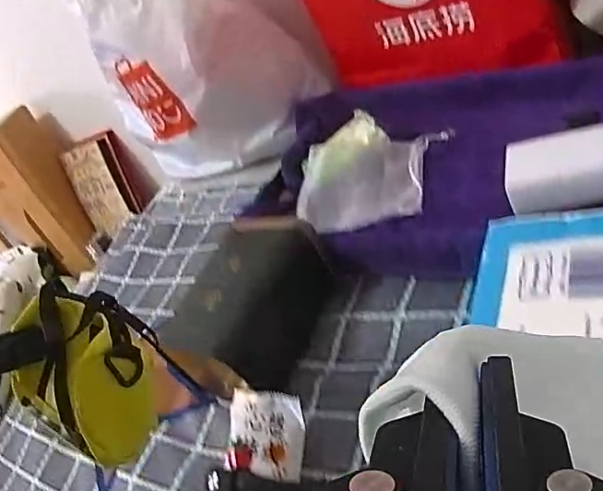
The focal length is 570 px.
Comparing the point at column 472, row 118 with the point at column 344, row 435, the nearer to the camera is the point at column 344, row 435.
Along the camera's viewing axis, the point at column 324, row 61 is 60.2 centimetres out.
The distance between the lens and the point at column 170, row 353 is 37.6 centimetres.
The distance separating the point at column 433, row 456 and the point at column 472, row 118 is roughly 44.9 centimetres.
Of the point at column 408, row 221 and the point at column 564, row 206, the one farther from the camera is the point at column 408, row 221.
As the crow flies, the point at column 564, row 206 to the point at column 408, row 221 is 11.9 centimetres.
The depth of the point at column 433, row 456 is 8.2 centimetres.
